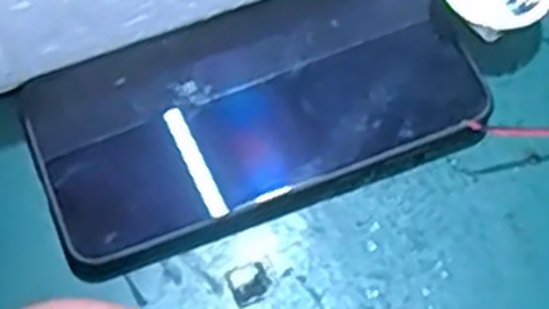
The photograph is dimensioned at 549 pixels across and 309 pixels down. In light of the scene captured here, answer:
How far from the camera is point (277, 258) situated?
0.352 m

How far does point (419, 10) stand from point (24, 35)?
0.498ft

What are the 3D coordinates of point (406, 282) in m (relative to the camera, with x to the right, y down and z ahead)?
(0.047, 0.046, 0.350)

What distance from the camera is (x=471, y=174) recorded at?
367mm

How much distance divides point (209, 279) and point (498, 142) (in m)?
0.122

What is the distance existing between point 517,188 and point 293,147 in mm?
86

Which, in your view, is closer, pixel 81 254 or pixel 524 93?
pixel 81 254

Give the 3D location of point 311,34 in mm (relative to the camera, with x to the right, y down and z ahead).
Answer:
(14, -46, 375)

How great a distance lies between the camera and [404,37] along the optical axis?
37.9 centimetres

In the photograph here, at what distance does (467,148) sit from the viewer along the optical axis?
37.1cm

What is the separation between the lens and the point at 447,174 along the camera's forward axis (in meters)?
0.367

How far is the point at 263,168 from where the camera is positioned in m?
0.355

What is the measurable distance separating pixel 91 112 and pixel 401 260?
127mm

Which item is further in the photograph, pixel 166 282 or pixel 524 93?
pixel 524 93

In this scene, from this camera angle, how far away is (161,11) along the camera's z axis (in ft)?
1.202

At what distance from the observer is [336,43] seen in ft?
1.229

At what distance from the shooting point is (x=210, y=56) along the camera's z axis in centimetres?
37.3

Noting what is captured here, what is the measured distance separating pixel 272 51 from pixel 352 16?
0.035m

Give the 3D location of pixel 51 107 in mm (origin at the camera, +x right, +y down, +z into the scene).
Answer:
(-84, -18, 370)

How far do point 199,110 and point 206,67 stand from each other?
1.8 centimetres
